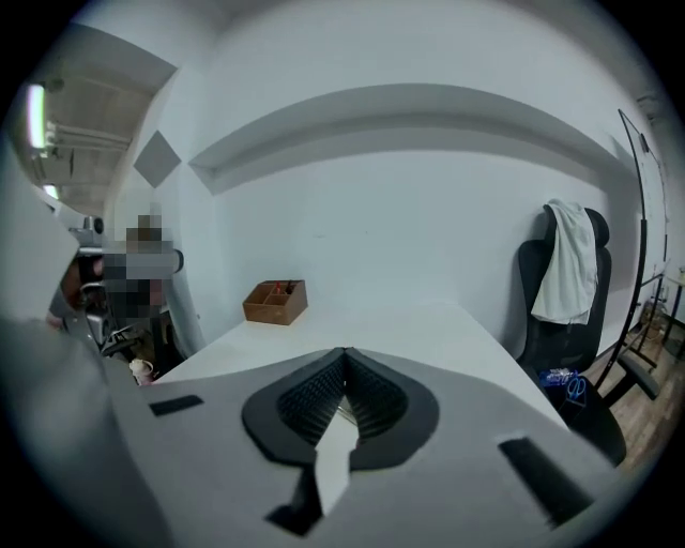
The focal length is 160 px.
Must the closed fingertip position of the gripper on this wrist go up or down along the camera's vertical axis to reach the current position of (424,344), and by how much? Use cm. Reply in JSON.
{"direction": "down", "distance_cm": 13.1}

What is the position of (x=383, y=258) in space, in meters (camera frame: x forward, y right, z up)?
(0.564, 0.141, 0.044)

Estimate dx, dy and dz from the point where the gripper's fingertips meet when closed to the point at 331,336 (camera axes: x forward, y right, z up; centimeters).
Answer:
(33.4, -3.0, -13.5)

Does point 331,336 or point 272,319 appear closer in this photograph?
point 331,336

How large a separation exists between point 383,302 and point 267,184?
2.205 ft

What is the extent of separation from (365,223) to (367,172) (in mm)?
179

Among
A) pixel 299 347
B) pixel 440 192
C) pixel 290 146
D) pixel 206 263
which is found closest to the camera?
pixel 299 347

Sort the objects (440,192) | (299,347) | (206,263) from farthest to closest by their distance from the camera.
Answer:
(206,263) > (440,192) > (299,347)

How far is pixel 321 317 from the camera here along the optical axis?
1.838 ft

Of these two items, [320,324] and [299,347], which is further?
[320,324]

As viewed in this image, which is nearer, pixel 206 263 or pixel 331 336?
pixel 331 336

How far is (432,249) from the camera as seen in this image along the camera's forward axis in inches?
20.51

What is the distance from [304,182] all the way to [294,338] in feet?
1.790

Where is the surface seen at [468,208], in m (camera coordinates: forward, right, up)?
(0.461, 0.433, 0.219)

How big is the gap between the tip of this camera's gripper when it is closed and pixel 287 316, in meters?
0.439

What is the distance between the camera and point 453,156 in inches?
16.97

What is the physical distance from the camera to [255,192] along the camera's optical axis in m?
0.604

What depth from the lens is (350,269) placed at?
596mm

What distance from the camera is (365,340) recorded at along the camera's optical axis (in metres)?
0.410

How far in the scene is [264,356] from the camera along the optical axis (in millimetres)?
358

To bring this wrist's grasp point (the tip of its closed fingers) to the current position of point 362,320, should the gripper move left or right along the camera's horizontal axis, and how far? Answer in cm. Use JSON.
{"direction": "right", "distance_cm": 6.7}

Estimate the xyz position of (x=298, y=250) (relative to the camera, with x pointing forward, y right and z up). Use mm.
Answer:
(622, -182, 79)

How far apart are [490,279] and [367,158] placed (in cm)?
64.2

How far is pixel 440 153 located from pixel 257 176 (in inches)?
28.46

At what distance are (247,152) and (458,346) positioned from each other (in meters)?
1.044

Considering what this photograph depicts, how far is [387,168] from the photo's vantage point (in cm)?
49.1

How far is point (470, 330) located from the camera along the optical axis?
14.66 inches
